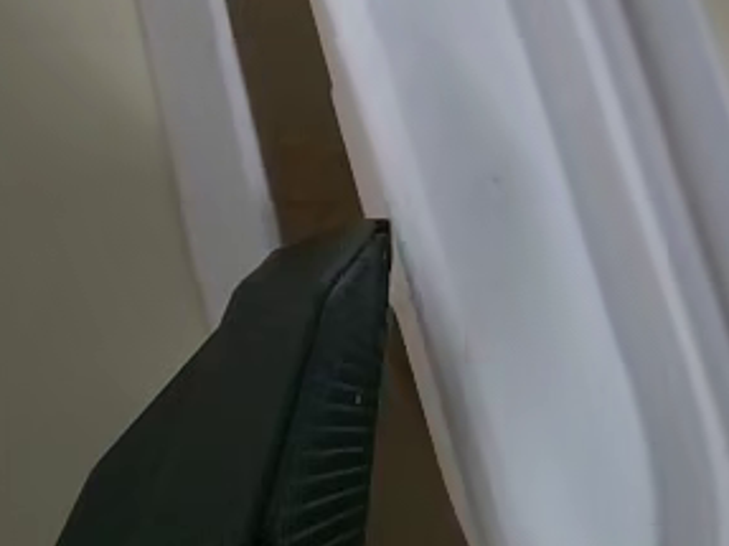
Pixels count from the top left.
distance camera the white box at column 176, row 85
Reply in plain English.

In camera coordinates, the white box at column 176, row 85 has a depth of 4.8 inches.

Distance, point column 590, row 448 to the white box at column 176, row 85? Reply in plain English.

A string stretched from point column 590, row 448 to the white box at column 176, row 85 would measure 2.9 inches.

Do you think point column 722, row 328 or point column 151, row 24 is closer to the camera? Reply in plain English.

Depth-wise, of point column 722, row 328 and point column 151, row 24, the nearer is point column 151, row 24.

I'd like the distance from the camera to point column 590, row 448. Reply in plain English.

Along the camera's viewing axis, point column 590, row 448 is 5.5 inches out.

How far away from the viewer does point column 402, row 229 sit? Reply in plain English.

From where the picture was taken, point column 402, row 229 is about 4.7 inches away.

depth of point column 130, row 118
Reply in plain English.

Point column 130, row 118 sits 4.9 inches from the camera.

Straight-line distance, point column 402, row 229 to point column 151, row 24? Reply in plain English.

Taking depth into account, point column 402, row 229 and point column 151, row 24 are 1.6 inches apart.

